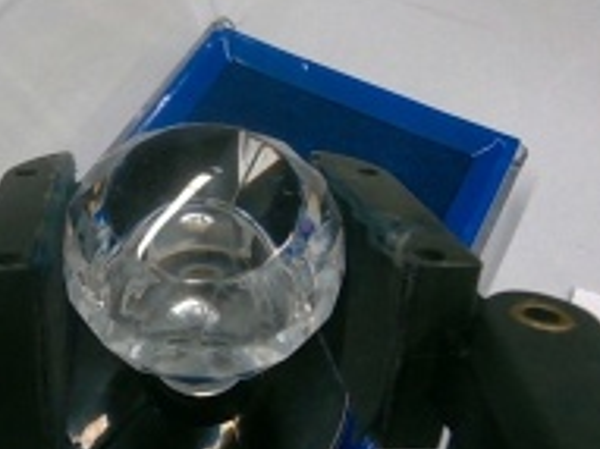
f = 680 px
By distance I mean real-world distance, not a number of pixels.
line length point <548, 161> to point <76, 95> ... 13.0 cm
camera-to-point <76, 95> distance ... 19.2 cm
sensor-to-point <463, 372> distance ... 8.5 cm
